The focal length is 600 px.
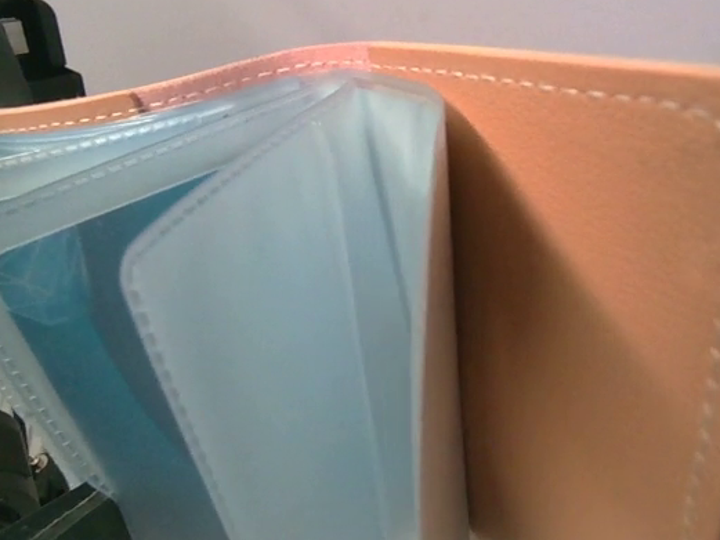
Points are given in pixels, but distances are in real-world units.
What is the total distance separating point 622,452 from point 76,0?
0.516m

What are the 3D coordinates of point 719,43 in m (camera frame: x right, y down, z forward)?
(0.380, -0.239, 0.616)

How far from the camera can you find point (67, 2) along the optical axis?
462 mm

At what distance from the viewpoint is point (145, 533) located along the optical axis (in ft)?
0.305

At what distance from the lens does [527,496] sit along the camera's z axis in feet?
0.315

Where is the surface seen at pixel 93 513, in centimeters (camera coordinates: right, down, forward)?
(-3.7, 3.4, 8.3)

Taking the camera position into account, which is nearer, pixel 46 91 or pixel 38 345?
pixel 38 345

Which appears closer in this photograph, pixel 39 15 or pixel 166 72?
pixel 39 15

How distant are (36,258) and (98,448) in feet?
0.095

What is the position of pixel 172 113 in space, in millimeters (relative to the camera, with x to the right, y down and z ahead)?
(-26, -22, 85)

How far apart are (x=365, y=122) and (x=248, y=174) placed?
0.019m

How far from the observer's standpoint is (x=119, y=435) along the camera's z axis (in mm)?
87

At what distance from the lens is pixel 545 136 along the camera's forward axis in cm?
6.5

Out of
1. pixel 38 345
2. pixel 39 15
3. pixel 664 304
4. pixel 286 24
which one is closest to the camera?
pixel 664 304

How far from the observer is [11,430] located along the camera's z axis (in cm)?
34.9

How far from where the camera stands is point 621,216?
6.0 cm

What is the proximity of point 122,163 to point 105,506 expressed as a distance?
0.049 metres

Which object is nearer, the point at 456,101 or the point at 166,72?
the point at 456,101

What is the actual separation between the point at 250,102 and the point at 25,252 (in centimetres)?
3.6

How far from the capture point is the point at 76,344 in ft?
0.271

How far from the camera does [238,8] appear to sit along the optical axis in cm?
49.1

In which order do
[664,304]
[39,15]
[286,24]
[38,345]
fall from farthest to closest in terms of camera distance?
[286,24], [39,15], [38,345], [664,304]

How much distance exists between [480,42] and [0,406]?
0.526 meters
